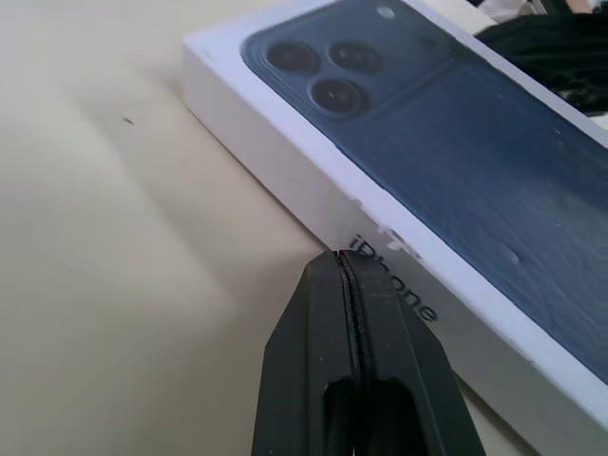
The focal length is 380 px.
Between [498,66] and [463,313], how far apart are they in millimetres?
99

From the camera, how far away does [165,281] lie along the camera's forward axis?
9.3cm

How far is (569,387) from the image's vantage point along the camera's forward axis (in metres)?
0.075

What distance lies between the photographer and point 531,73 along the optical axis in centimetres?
15.8

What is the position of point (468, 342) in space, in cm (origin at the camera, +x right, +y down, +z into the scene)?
(3.8, 2.6, 8.6)

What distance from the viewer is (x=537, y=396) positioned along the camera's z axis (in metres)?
0.081

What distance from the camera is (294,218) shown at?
119mm

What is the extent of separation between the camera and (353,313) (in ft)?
0.223

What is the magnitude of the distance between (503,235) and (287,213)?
6.1 cm

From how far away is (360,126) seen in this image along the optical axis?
9.9 centimetres

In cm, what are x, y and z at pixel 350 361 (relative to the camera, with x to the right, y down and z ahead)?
(0.7, 2.1, 5.9)

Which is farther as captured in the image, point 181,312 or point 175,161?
point 175,161

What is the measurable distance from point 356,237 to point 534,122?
0.252ft

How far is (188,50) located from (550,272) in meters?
0.109

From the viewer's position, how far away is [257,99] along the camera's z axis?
0.316 ft

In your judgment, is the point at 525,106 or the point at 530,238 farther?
the point at 525,106

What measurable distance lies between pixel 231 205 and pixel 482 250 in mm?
70

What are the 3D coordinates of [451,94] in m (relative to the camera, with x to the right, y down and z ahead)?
(0.046, -0.043, 0.117)

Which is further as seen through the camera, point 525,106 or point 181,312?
point 525,106

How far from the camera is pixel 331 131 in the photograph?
0.096 meters

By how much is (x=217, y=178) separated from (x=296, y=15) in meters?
0.058
